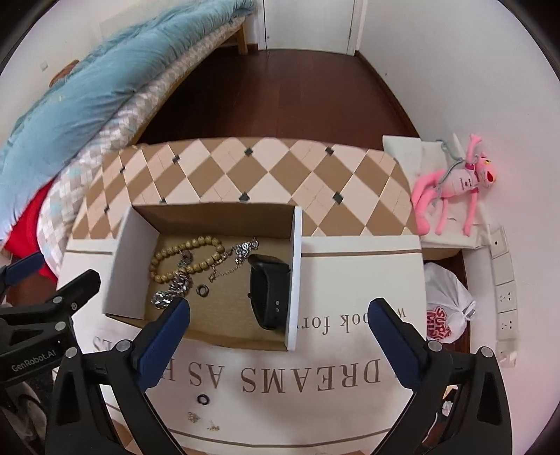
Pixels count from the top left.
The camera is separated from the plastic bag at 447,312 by 452mm.
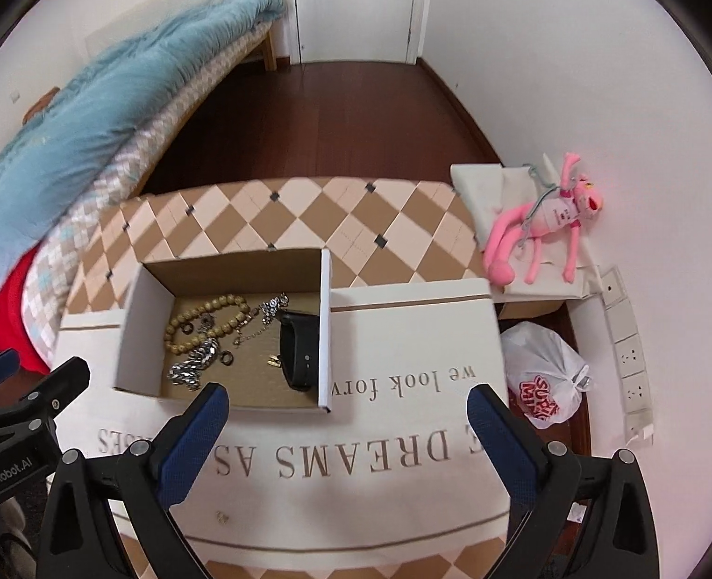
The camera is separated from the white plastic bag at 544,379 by 521mm.
